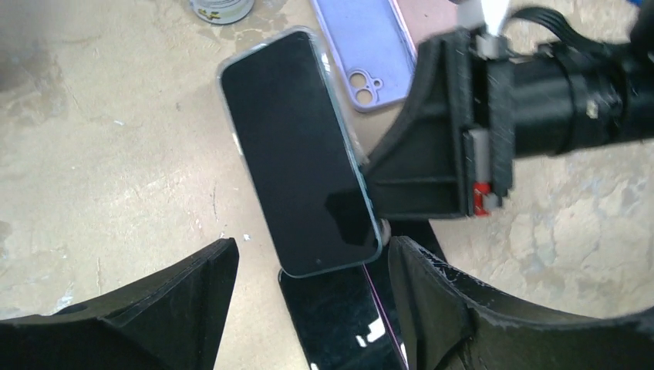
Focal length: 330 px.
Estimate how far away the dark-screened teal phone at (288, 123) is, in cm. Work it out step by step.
Physical span ≈ 15.0 cm
Endpoints: (261, 43), (339, 269)
Apparent span = √((339 − 261)² + (269 − 43)²) = 239 px
Distance = focal length × physical span / apparent span = 330 × 15.0 / 239 = 20.7 cm
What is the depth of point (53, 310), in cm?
26.6
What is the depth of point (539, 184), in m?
0.319
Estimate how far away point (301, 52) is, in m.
0.198
